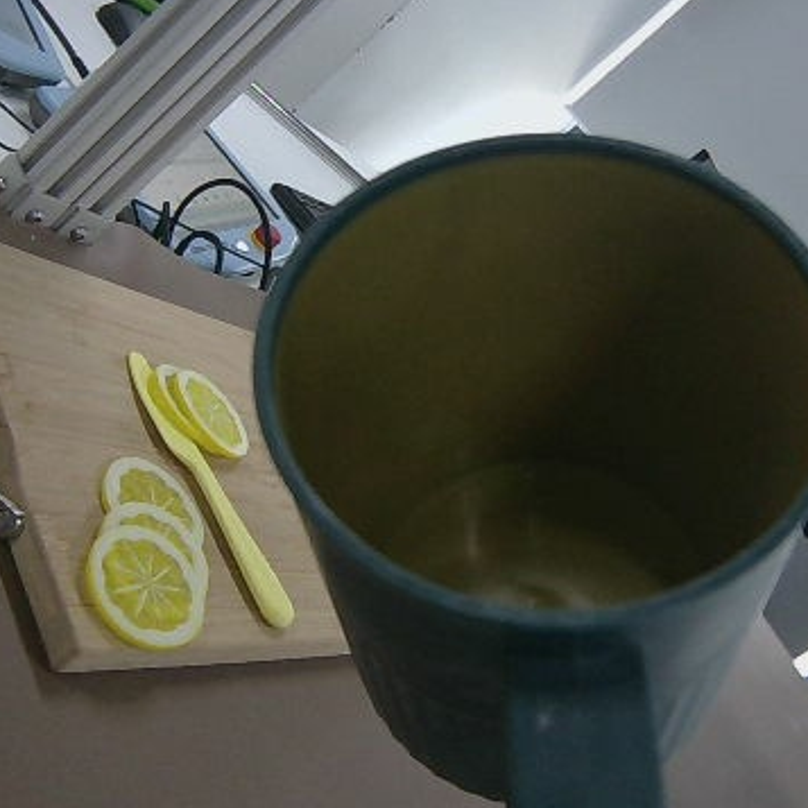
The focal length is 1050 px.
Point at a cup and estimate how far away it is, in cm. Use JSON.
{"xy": [553, 363], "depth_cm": 18.0}
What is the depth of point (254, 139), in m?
1.426
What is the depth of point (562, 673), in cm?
10.8
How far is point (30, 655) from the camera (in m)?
0.399
